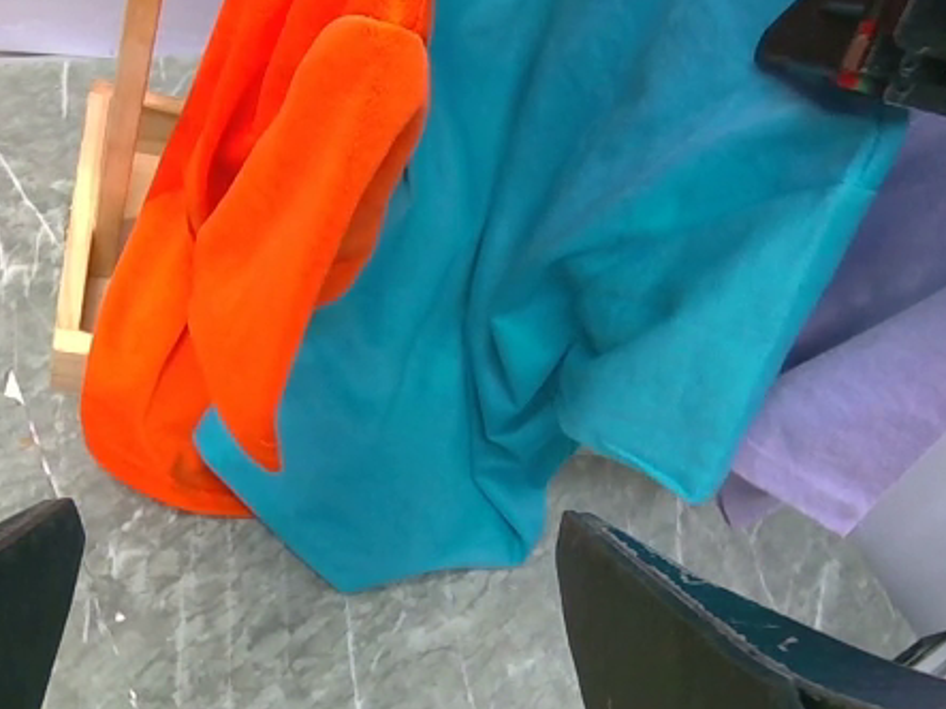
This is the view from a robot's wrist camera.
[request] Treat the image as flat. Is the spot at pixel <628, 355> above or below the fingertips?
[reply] above
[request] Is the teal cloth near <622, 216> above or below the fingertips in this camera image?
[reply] above
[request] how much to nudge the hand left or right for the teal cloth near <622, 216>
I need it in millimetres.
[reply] 122 millimetres right
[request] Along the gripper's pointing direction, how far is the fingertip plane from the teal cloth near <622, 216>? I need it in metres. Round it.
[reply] 0.23 metres
